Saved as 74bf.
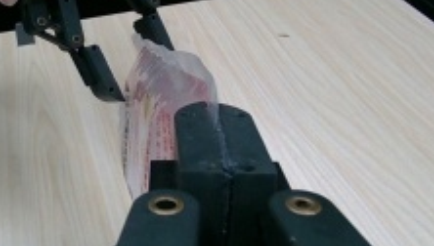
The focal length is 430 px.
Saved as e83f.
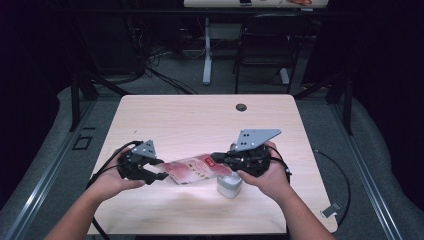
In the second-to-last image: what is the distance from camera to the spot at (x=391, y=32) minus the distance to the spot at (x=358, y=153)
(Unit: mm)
154 millimetres
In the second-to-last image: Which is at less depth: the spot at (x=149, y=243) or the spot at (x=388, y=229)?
the spot at (x=149, y=243)
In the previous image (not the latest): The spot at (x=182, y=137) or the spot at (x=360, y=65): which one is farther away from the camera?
the spot at (x=360, y=65)
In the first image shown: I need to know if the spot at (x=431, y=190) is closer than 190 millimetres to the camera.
no
